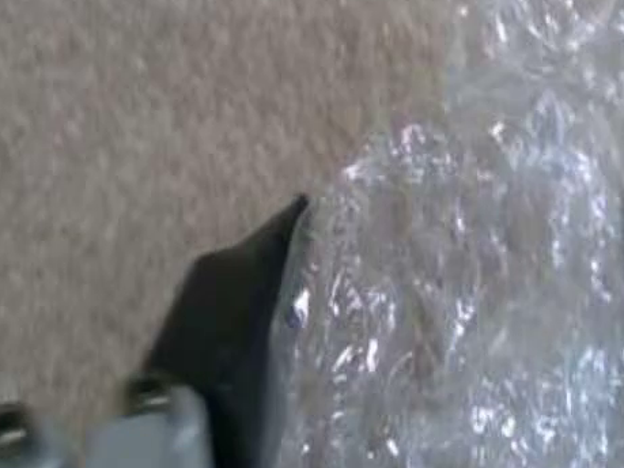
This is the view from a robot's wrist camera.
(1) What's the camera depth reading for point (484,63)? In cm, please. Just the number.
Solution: 15.7
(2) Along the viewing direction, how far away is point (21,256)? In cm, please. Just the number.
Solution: 16.0
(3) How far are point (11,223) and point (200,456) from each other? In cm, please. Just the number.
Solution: 9.6
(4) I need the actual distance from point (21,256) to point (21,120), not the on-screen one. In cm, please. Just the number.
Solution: 2.5
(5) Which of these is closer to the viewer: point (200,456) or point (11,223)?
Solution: point (200,456)
